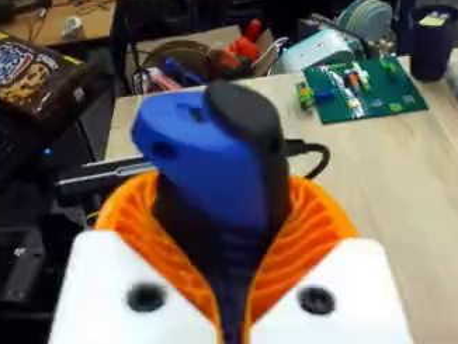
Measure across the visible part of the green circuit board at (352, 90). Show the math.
Physical size ≈ 16.4 cm
Edge pixels: (314, 96), (413, 83)
Size in pixels = √((413 - 314)² + (96 - 83)²) = 100 px
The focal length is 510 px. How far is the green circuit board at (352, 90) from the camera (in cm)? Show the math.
Depth = focal length × physical size / size in pixels = 510 × 16.4 / 100 = 83.6 cm
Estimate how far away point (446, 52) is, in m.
0.819
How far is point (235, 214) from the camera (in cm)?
15.1
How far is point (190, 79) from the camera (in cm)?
111.2
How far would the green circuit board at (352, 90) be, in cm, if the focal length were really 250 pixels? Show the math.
Depth = focal length × physical size / size in pixels = 250 × 16.4 / 100 = 41.0 cm
